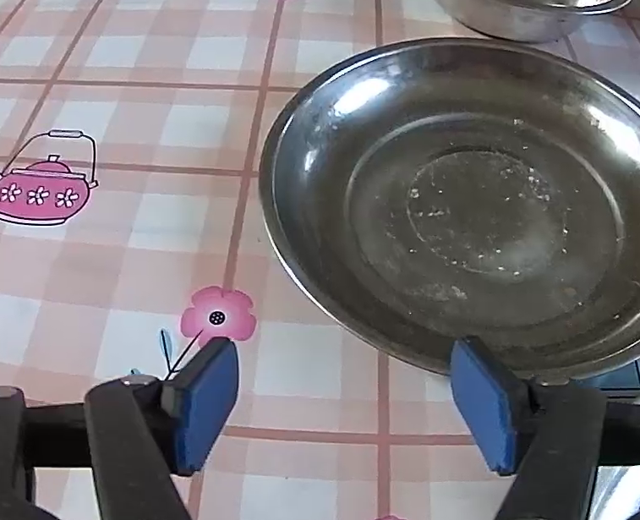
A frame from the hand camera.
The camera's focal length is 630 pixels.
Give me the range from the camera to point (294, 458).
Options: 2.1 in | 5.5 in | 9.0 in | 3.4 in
9.0 in
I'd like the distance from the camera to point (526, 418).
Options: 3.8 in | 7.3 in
3.8 in
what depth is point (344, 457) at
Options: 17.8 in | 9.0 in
9.0 in
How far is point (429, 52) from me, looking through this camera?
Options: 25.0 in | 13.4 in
13.4 in
